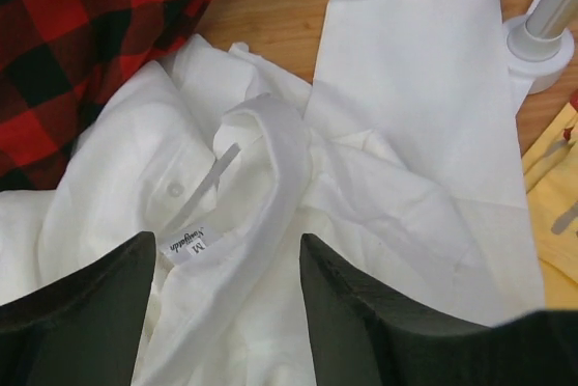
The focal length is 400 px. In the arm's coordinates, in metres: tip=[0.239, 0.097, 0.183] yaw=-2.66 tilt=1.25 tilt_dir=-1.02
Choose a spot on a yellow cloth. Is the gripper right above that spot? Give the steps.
Yellow cloth: at (551, 160)
Spot straight below the gripper: (268, 285)
Error right in the picture ≈ 0.200 m
Error up in the picture ≈ 0.092 m
Picture right, in the arm's axes = (cos(yaw), sin(yaw)) = (cos(-2.66), sin(-2.66)) = (-0.886, -0.463)
Picture up, in the arm's axes = (-sin(yaw), cos(yaw)) = (0.463, -0.886)
Move = error right × picture right + error up × picture up = 0.200 × (-0.886, -0.463) + 0.092 × (0.463, -0.886) = (-0.135, -0.174) m
Goal = tip + move = (0.239, 0.097) + (-0.135, -0.174) = (0.104, -0.077) m
Length of the move = √((-0.135)² + (-0.174)²) = 0.220 m
Lined up (within 0.02 m)? 0.220 ≥ 0.02, so no
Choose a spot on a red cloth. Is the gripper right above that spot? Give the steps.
Red cloth: at (24, 72)
Spot straight below the gripper: (268, 285)
Error right in the picture ≈ -0.188 m
Error up in the picture ≈ 0.168 m
Picture right, in the arm's axes = (cos(yaw), sin(yaw)) = (cos(-2.66), sin(-2.66)) = (-0.886, -0.463)
Picture up, in the arm's axes = (-sin(yaw), cos(yaw)) = (0.463, -0.886)
Move = error right × picture right + error up × picture up = -0.188 × (-0.886, -0.463) + 0.168 × (0.463, -0.886) = (0.244, -0.062) m
Goal = tip + move = (0.239, 0.097) + (0.244, -0.062) = (0.483, 0.035) m
Length of the move = √(0.244² + (-0.062)²) = 0.252 m
Lined up (within 0.02 m)? 0.252 ≥ 0.02, so no
